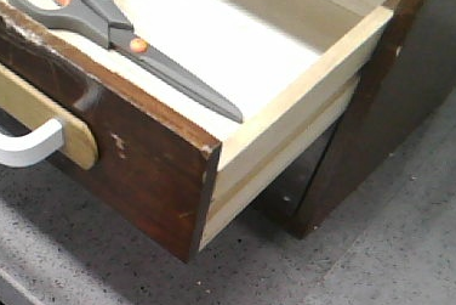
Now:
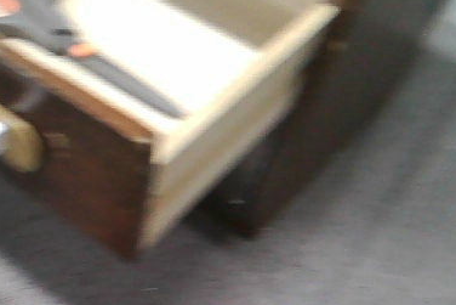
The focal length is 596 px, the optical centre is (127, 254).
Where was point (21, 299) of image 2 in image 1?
[69, 287]
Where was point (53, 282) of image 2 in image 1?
[101, 271]
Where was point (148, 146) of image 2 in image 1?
[208, 153]
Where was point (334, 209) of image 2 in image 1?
[388, 209]
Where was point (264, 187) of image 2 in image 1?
[318, 186]
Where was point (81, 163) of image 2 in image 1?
[139, 165]
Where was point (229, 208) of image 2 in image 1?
[280, 205]
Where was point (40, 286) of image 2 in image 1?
[88, 274]
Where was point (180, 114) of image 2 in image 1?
[237, 112]
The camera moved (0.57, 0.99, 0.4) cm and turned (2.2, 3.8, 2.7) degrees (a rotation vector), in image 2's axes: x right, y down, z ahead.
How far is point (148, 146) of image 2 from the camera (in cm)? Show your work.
In image 1: (208, 153)
Lens distortion: small
Corrected for the turn = (208, 153) rotated by (-2.2, -3.8, -2.7) degrees = (163, 174)
Shift in y = 174 - 146 = 28 px
Pixels from centre = 174 - 254 = -80 px
Depth = (focal length * move down - pixels from centre * move ahead) / shift = (596 * 0.99 - (-80) * 0.4) / 28 = (590.04 - (-32)) / 28 = 622.04 / 28 = 22.2 cm
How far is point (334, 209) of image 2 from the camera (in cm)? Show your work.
In image 1: (388, 209)
Lens distortion: small
Corrected for the turn = (388, 209) rotated by (-2.2, -3.8, -2.7) degrees = (340, 222)
Shift in y = 222 - 209 = 13 px
Pixels from centre = 222 - 254 = -32 px
Depth = (focal length * move down - pixels from centre * move ahead) / shift = (596 * 0.99 - (-32) * 0.4) / 13 = (590.04 - (-12.8)) / 13 = 602.84 / 13 = 46.4 cm
